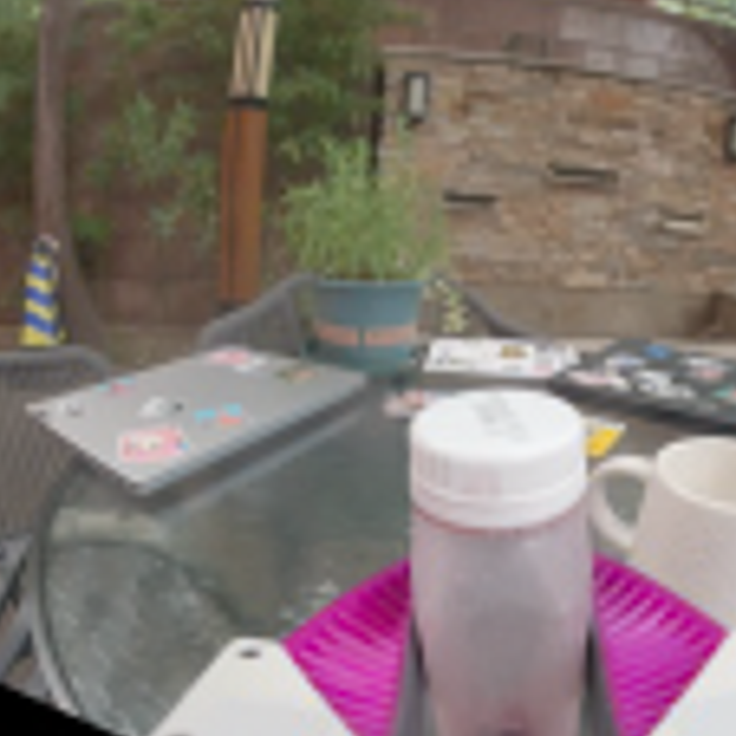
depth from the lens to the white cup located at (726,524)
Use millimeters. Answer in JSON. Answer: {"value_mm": 201}
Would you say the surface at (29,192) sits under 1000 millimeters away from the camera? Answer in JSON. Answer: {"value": false}
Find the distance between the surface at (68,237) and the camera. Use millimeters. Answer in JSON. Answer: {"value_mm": 2871}
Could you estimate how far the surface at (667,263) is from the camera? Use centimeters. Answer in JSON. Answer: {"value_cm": 340.5}
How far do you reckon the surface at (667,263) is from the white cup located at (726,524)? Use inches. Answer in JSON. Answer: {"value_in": 148.7}
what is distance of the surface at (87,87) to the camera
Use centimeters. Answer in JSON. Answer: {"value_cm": 269.2}
